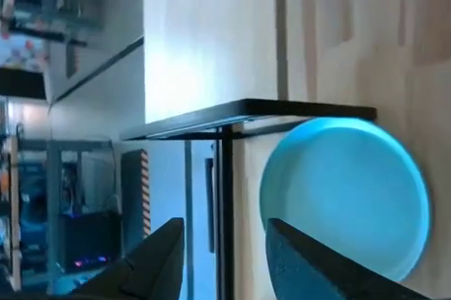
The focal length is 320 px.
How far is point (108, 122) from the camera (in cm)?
323.5
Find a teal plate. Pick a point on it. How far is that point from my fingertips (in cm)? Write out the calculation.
Where the fingertips would meet: pixel (230, 232), depth ≈ 11.0 cm
Teal plate: pixel (343, 186), depth ≈ 34.0 cm
Forward = object depth - fingertip depth = 34.0 - 11.0 = 23.0 cm
Right of the fingertips ≈ 14.3 cm
Down from the fingertips ≈ -1.0 cm
Distance = √(forward² + right² + down²) = √(23.0² + 14.3² + (-1.0)²) = 27.1 cm
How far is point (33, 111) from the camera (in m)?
5.063
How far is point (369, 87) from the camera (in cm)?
31.6
